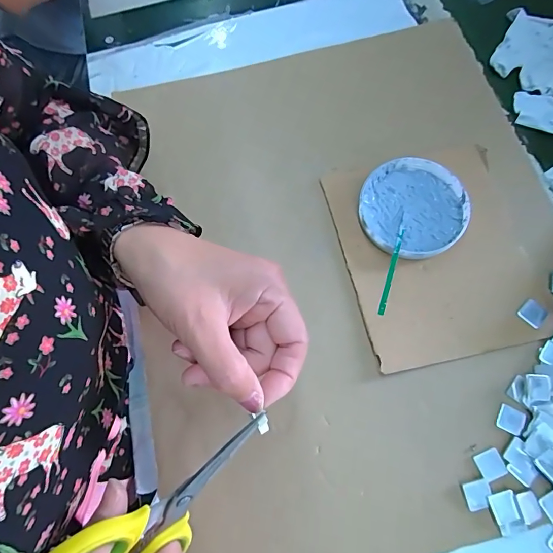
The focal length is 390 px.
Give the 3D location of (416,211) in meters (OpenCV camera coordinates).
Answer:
(0.137, -0.064, 0.382)

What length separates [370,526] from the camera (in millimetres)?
301

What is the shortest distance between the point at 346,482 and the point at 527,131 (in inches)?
15.94

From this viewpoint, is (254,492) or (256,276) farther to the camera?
(254,492)

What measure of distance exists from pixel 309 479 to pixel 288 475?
0.02m

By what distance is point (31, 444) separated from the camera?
0.581 ft

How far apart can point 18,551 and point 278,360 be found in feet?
0.51

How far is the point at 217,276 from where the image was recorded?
0.22 metres

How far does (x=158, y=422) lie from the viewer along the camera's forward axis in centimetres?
32.6

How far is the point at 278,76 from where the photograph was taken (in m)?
0.46

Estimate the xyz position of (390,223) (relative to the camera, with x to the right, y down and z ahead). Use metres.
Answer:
(0.111, -0.051, 0.378)

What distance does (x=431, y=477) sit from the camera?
30.9 cm

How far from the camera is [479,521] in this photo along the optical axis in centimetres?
29.7

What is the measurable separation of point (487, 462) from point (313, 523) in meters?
0.14

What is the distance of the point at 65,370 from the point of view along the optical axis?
0.19 metres

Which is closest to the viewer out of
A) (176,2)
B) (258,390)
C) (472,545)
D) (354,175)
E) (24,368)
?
(24,368)

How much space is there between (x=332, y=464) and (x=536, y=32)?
533mm

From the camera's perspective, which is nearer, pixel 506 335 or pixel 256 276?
pixel 256 276

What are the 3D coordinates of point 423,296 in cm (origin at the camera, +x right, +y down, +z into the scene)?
(13.5, 1.8, 35.6)

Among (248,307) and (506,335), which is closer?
(248,307)

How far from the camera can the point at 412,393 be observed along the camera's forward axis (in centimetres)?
32.7

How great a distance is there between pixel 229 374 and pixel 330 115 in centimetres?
37.9

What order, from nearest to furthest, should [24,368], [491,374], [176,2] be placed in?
[24,368] → [491,374] → [176,2]
